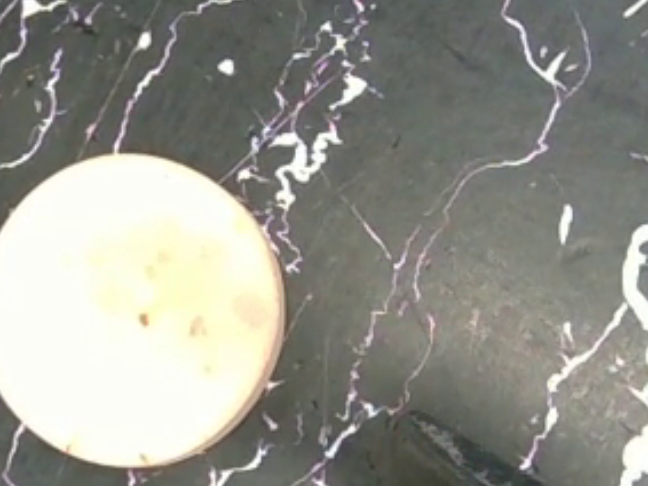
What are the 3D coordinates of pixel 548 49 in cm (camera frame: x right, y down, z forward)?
(5.7, -5.1, 28.1)

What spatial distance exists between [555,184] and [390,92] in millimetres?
50

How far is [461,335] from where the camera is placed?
0.272m

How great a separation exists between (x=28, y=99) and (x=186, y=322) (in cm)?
8.9

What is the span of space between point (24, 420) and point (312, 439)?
8.1 cm

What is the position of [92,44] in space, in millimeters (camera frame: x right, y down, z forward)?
(-70, -60, 297)

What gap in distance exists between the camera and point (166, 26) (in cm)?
29.5

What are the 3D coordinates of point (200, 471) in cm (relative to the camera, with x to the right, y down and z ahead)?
(-3.5, 6.4, 27.5)

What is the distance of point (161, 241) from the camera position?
0.895 feet

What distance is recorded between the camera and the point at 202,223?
10.71 inches

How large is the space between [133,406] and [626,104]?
0.498 feet

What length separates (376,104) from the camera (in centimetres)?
28.4

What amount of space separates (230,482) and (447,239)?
0.292 ft

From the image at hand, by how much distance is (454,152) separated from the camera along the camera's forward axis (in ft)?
0.918

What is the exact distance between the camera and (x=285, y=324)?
10.87 inches

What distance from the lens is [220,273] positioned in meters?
0.270

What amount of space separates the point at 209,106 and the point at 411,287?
78mm

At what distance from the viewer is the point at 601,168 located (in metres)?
0.275

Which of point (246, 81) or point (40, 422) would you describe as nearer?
point (40, 422)
